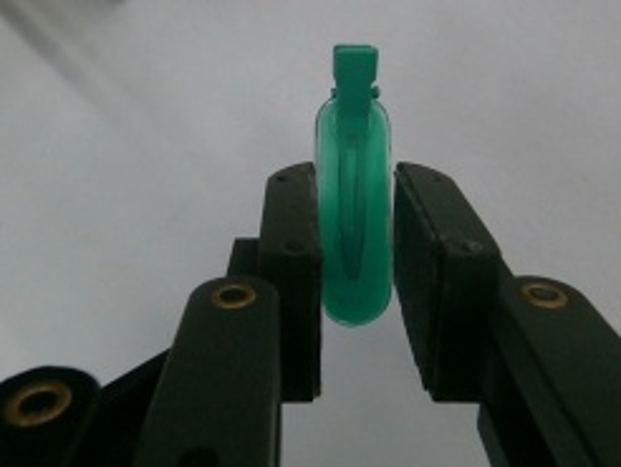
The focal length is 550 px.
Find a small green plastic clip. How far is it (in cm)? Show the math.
Position in the image: (352, 119)
Opposite edges: (349, 46), (357, 323)
Size in pixels = √((357 − 349)² + (323 − 46)²) = 277 px
True size ≈ 4.7 cm
Depth = focal length × true size / size in pixels = 550 × 4.7 / 277 = 9.3 cm
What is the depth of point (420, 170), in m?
0.10
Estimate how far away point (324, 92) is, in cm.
17.4
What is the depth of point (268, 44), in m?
0.18
